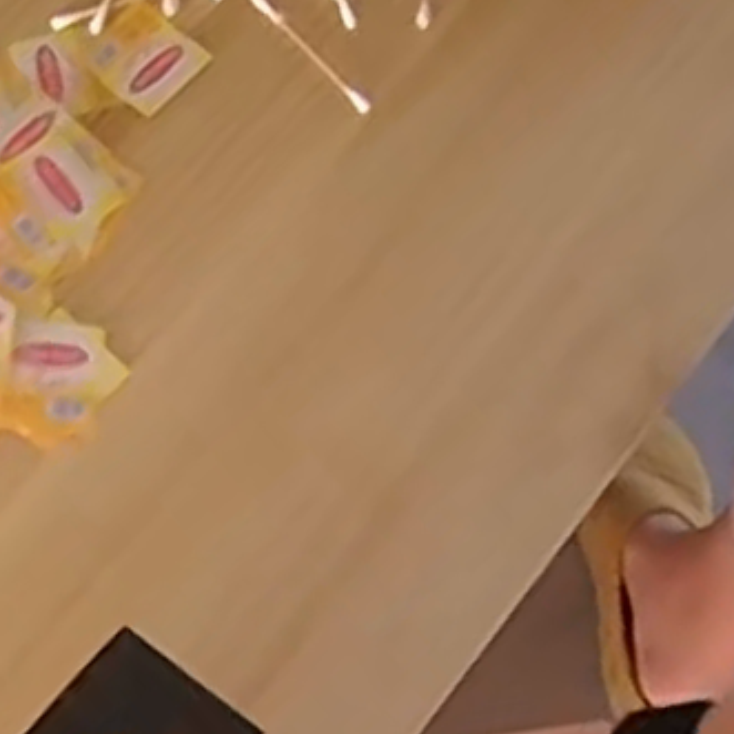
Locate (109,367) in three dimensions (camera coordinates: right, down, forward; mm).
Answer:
(-97, 0, 552)

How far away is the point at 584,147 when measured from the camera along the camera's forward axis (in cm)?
60.7

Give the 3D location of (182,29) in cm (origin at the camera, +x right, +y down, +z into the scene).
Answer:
(-7.6, -13.9, 61.2)

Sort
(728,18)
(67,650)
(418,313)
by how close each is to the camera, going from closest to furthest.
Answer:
(67,650) < (418,313) < (728,18)

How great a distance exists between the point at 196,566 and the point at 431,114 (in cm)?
20.7

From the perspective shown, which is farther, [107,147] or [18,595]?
[107,147]

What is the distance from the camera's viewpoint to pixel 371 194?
0.582 metres

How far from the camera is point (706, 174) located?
0.606 meters

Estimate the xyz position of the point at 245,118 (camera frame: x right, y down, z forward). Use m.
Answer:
(-0.049, -0.099, 0.593)

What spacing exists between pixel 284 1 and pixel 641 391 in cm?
21.7

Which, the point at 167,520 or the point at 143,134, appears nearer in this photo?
the point at 167,520

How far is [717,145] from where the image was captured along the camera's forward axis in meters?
0.612

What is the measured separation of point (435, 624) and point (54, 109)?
0.824 ft

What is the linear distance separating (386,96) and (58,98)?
0.133m

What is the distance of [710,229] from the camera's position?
59.9 centimetres

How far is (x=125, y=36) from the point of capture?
0.604 m

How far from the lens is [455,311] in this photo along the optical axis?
0.573 m

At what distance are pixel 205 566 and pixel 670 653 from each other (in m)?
0.505

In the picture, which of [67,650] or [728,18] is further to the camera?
[728,18]

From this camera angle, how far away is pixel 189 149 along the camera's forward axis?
588 mm

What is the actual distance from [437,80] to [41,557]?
0.818ft

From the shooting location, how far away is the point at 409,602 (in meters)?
0.525

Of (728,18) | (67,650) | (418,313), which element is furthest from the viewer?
(728,18)
